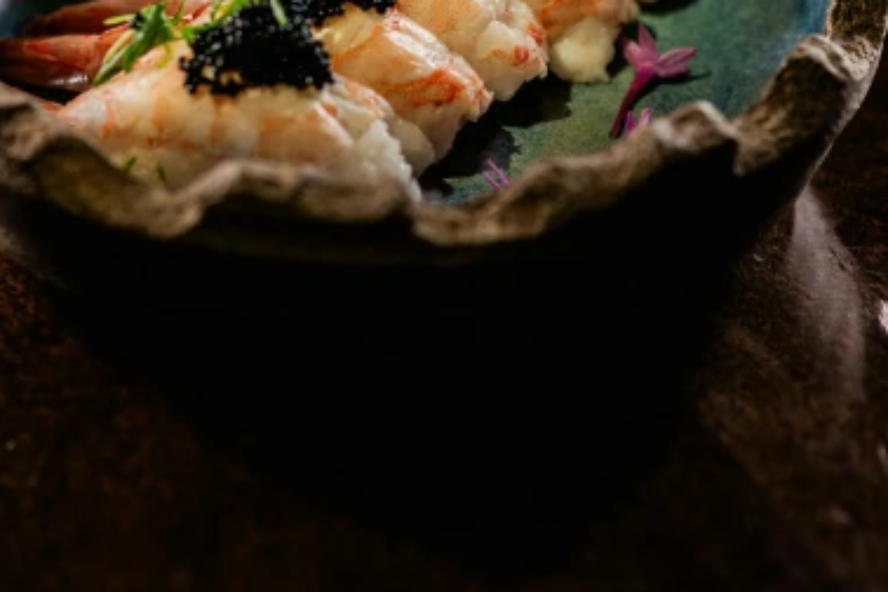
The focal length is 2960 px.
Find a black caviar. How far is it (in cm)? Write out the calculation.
Pixel: (257, 52)
Opposite edges: (182, 59), (325, 50)
Apparent size = √((325 − 182)² + (59 − 50)²) = 143 px
Physical size ≈ 2.1 cm
Depth = focal length × physical size ÷ apparent size = 2960 × 2.1 ÷ 143 = 43.5 cm
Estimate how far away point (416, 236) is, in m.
0.39
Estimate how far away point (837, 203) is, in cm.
46.8
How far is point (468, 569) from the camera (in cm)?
40.6
